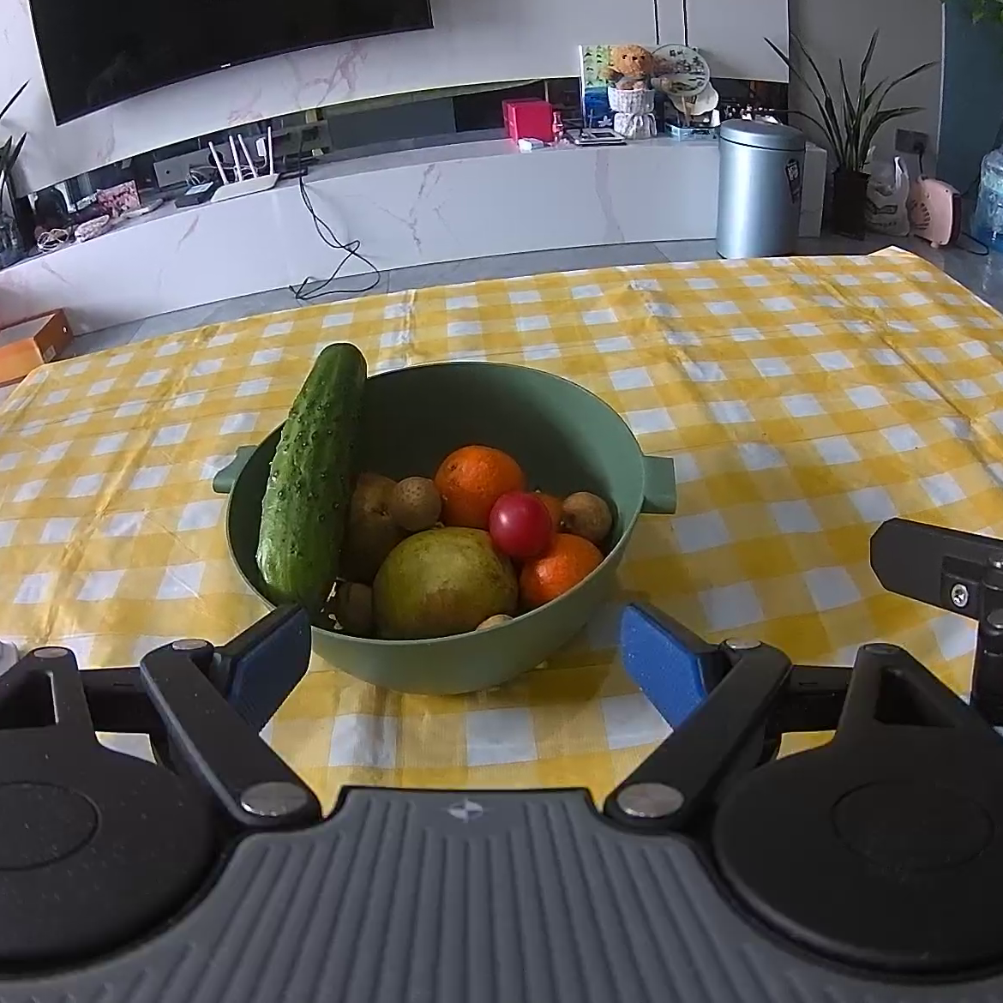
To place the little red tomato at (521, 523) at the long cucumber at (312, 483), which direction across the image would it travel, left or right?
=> left
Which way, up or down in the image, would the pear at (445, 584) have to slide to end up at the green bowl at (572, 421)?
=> up
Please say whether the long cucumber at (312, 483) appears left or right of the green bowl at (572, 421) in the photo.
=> left
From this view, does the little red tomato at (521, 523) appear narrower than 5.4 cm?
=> yes
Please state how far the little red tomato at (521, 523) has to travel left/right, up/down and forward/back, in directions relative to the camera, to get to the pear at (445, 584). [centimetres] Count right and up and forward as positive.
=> -3.3, -2.5, -1.0
